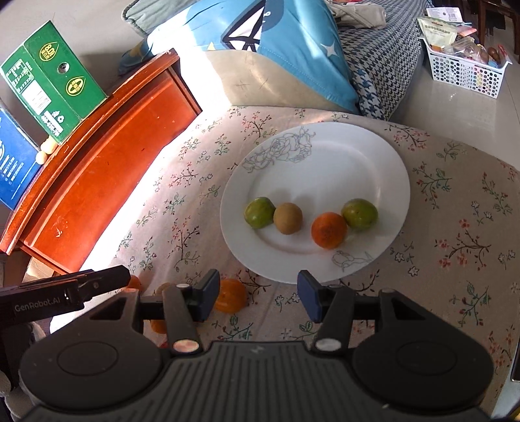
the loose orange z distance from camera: 8.1 inches.
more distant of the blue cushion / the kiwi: The blue cushion.
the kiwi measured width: 1.1 inches.
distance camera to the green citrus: 9.2 inches.
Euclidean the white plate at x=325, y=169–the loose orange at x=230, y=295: 6.6 inches.
